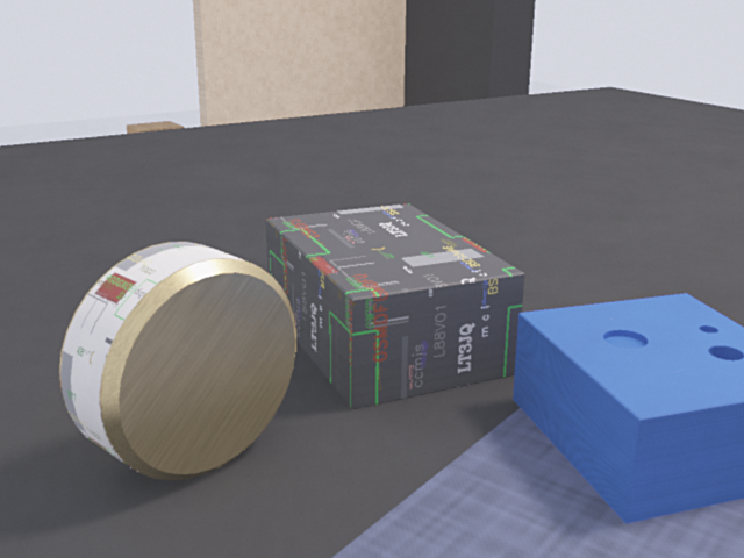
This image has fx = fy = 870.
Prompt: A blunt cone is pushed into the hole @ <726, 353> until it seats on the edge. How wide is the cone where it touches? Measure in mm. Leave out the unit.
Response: 14

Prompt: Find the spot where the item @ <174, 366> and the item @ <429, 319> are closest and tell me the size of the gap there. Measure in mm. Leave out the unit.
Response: 27

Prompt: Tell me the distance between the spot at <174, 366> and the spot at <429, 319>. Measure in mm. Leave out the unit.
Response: 120

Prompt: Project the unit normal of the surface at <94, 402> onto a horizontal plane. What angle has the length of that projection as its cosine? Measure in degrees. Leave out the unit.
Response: 3

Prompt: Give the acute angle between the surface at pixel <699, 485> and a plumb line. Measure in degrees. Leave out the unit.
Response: 0

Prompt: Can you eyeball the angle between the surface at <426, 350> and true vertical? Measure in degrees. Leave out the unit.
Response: 0

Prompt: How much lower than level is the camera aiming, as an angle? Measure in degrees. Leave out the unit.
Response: 21

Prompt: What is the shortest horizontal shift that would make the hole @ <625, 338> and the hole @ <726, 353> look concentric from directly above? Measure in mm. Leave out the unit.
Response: 40

